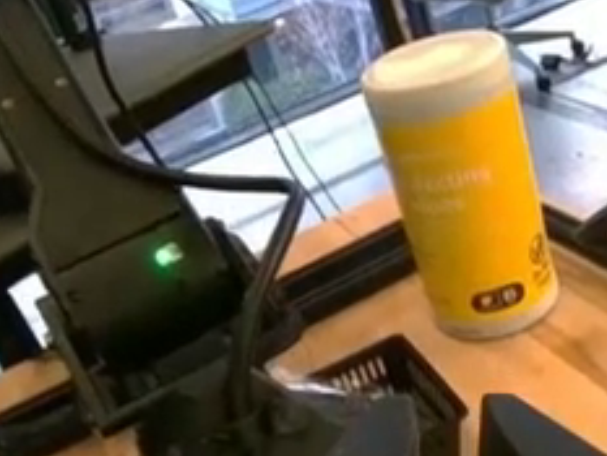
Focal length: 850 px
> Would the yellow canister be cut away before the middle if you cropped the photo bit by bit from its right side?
yes
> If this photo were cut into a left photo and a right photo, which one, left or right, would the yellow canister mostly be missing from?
left
